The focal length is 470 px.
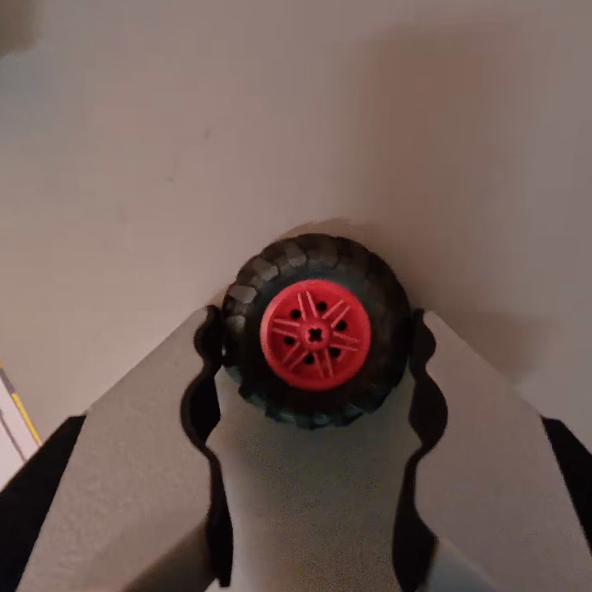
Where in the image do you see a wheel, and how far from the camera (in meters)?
(316, 331), 0.133 meters

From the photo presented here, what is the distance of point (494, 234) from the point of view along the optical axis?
154mm

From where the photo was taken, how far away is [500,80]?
0.506 ft

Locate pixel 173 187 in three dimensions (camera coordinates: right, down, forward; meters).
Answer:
(-0.037, -0.032, 0.156)

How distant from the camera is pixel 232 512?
0.503 feet

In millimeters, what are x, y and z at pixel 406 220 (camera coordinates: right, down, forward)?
(36, -22, 154)

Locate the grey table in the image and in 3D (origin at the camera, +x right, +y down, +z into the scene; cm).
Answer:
[299,74], at (0.2, -6.5, 15.5)

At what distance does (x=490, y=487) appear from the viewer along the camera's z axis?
73 millimetres

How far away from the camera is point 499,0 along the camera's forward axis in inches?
6.08

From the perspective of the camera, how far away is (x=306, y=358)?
5.29 inches

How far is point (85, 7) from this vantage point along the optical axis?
0.514 feet

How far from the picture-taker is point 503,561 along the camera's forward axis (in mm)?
61
